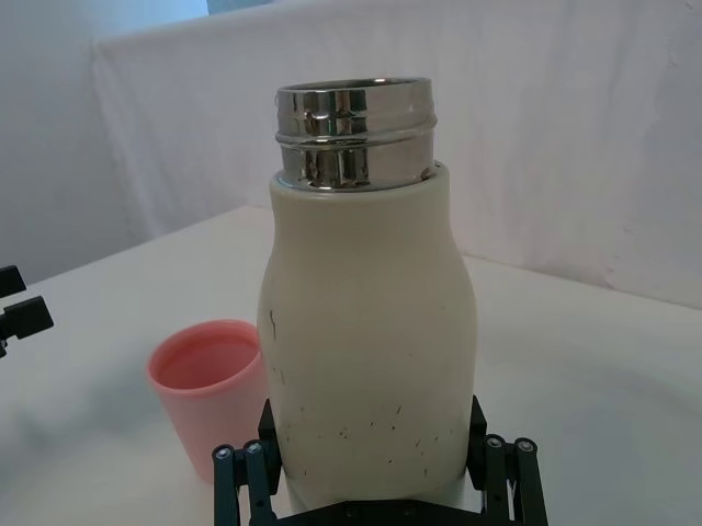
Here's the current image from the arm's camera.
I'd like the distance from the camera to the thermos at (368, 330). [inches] 4.3 in
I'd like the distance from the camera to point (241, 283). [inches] 20.3 in
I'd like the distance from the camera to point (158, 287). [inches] 20.6 in
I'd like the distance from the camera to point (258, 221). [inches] 27.7 in
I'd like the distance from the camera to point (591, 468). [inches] 10.2 in
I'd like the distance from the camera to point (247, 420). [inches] 9.5 in
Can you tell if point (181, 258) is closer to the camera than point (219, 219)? yes
